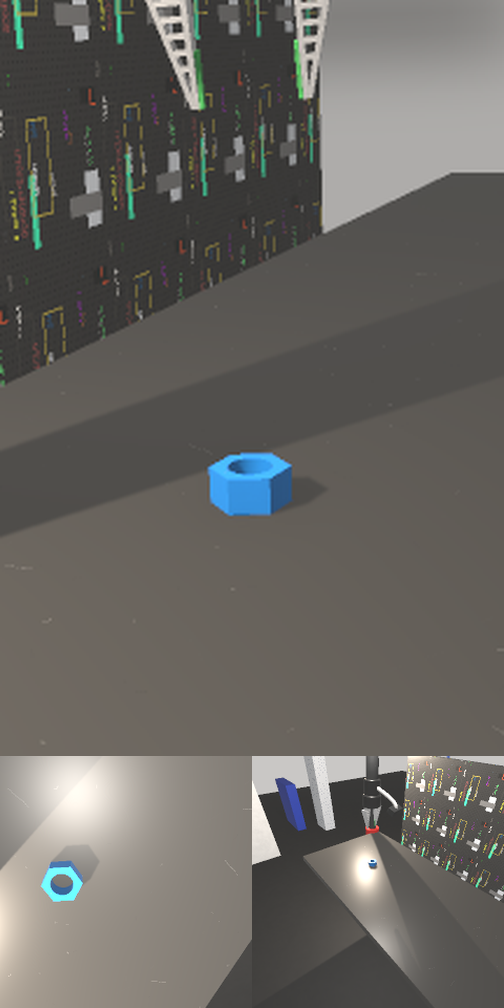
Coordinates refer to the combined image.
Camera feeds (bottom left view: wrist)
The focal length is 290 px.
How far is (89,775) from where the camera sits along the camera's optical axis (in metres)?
0.28

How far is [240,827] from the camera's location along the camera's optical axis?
0.33 m

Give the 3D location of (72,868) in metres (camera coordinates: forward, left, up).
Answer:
(0.299, 0.056, 0.014)

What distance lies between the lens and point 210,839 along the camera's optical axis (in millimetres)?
329

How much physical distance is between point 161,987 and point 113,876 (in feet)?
0.61

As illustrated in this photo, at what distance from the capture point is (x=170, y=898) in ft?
1.15

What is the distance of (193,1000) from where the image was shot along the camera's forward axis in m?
0.42

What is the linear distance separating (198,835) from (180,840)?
20mm

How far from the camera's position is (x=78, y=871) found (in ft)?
1.05

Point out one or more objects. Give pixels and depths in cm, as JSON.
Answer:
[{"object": "nut", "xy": [57, 890], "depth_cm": 31.4}]

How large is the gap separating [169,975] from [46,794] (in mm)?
281

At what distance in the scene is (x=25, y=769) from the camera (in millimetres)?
274

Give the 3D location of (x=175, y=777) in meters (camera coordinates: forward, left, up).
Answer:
(0.298, -0.048, 0.102)

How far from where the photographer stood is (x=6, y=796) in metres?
0.28
